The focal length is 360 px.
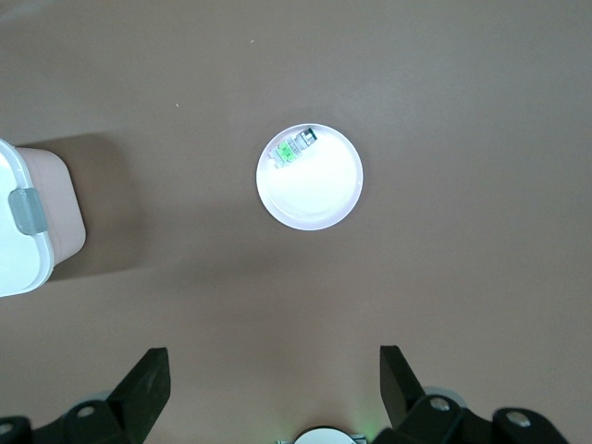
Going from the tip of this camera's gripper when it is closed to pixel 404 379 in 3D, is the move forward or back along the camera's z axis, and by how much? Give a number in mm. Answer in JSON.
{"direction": "back", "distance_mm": 44}

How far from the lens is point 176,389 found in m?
0.74

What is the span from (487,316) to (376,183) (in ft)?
1.12

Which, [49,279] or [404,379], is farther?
[49,279]

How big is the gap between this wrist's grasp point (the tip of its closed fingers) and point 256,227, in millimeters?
504

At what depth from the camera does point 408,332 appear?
69.6cm

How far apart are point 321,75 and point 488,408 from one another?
73.2cm

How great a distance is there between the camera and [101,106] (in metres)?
0.62

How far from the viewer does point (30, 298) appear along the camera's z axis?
703mm

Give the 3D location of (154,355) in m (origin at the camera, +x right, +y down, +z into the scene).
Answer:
(-0.057, 0.053, 0.142)

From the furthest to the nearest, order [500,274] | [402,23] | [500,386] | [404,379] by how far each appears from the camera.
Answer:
[500,386], [500,274], [402,23], [404,379]

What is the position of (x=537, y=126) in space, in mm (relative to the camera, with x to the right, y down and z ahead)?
(413, -167, 610)

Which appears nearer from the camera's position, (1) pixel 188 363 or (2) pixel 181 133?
(2) pixel 181 133

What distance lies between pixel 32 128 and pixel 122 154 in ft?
0.54

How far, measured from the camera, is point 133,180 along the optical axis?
64.9 cm

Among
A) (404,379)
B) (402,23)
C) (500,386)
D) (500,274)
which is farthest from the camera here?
(500,386)

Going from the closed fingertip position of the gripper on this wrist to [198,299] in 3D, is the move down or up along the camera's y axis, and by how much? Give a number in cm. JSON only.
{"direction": "down", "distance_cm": 8.7}

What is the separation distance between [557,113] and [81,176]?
0.84m

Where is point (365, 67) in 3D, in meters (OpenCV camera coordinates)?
(0.114, -0.261, 0.598)

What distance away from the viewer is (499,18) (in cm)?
57.7

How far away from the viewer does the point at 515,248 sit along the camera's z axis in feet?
2.15

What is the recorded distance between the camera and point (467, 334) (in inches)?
27.33

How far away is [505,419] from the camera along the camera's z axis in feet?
0.31

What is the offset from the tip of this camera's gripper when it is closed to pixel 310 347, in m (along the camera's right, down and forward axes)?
(0.035, 0.186, 0.545)

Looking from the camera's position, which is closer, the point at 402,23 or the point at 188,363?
the point at 402,23

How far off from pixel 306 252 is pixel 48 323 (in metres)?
0.54

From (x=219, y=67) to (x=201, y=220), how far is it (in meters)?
0.27
